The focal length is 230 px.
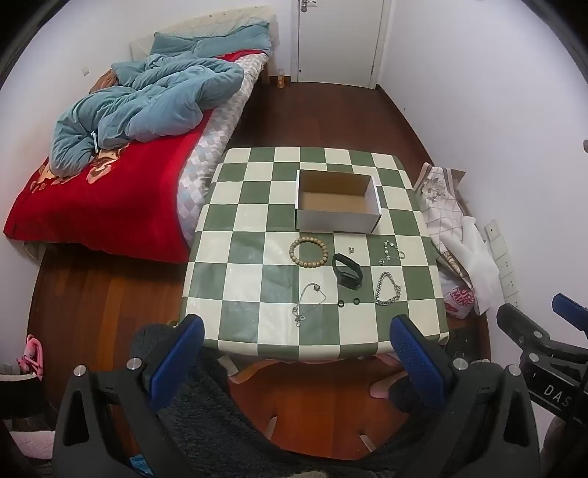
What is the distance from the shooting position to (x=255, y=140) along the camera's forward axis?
1.394 m

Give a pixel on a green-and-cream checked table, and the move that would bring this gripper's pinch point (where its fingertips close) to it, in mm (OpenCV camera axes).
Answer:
[257,279], offset (-78, 26, 318)

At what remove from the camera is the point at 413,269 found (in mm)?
464

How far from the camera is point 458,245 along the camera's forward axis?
710 mm

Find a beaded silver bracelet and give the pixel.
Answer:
(391,253)

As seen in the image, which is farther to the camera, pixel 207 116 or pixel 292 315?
pixel 207 116

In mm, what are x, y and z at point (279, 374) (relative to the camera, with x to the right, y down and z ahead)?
(-61, 456, 739)

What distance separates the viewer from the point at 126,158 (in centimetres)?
58.4

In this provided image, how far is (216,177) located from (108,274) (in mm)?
896

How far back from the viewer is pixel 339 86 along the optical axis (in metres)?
1.958

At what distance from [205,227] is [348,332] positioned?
394 millimetres

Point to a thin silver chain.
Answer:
(307,303)

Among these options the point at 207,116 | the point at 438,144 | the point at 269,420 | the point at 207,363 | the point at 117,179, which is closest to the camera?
the point at 207,363

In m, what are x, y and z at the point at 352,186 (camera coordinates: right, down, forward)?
(0.139, -0.158, 0.534)

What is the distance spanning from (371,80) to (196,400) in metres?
2.828

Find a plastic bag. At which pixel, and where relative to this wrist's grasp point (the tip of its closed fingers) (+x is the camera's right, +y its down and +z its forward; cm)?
(452, 235), offset (64.3, -9.2, 63.8)

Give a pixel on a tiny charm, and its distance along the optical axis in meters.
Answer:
(351, 250), 0.481 meters

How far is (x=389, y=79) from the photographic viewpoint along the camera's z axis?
162.3 centimetres

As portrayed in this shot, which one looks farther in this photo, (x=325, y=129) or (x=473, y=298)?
(x=325, y=129)

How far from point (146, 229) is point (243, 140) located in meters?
1.055

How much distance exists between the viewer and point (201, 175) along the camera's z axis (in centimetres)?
60.1

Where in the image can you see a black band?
(347,270)

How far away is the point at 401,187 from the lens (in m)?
0.585
